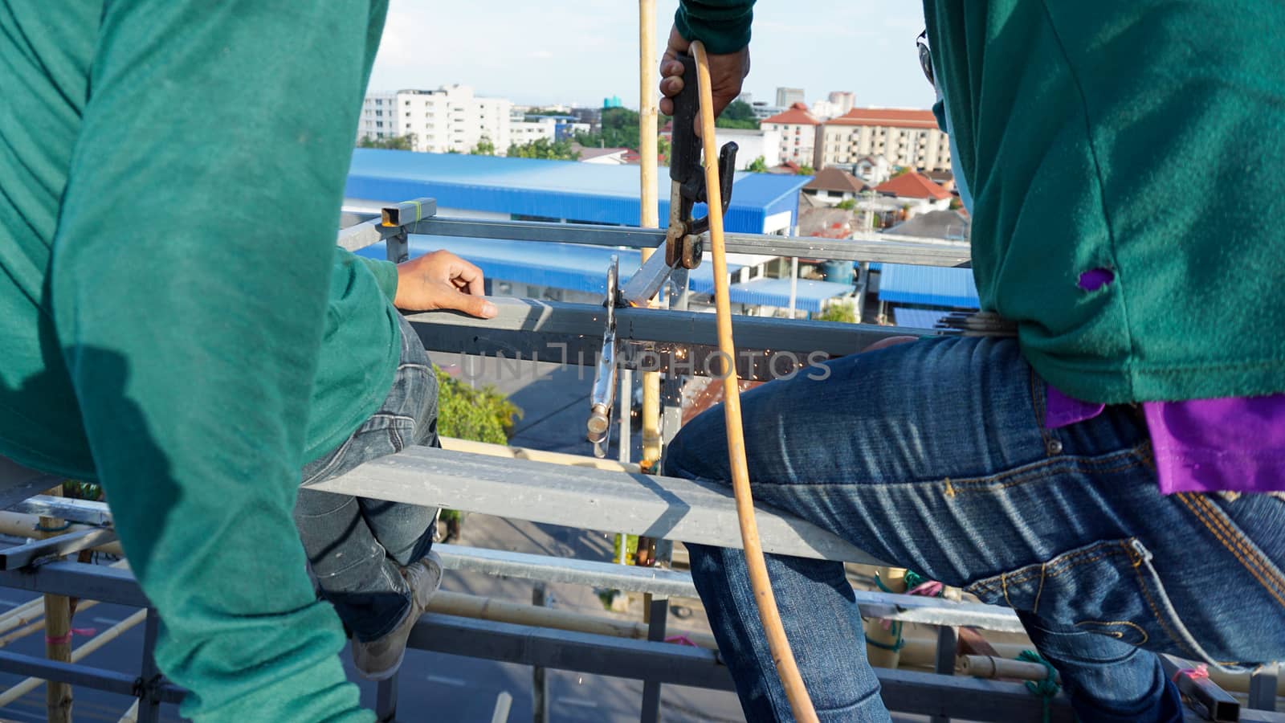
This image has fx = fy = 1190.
Of the steel angle bar near [713, 671] and the denim jeans near [372, 525], which one is farther from the camera?
A) the denim jeans B) the steel angle bar
=> B)
Tell which is farther away: the worker's shoe near [395, 641] or the galvanized steel purlin near [657, 237].
A) the galvanized steel purlin B) the worker's shoe
=> A)
How much distance lies between the steel angle bar near [713, 671] and the galvanized steel purlin near [657, 237], point to point?
A) 0.67 m B) 0.31 m
=> A)
Could you estimate how far the surface at [36, 350] is from the camera?
A) 0.92 m B) 0.52 m
=> A)
Out of the surface at [91, 269] and the surface at [985, 544], which is closer in?
A) the surface at [985, 544] B) the surface at [91, 269]
=> B)
What is the depth value of the surface at [1090, 100]?
A) 0.52 m B) 0.94 m C) 1.70 m D) 0.29 m
=> B)
Length of the straight line joining the worker's shoe near [395, 641] and the denim jeans near [372, 525]?
A) 0.10 m B) 0.20 m
=> B)
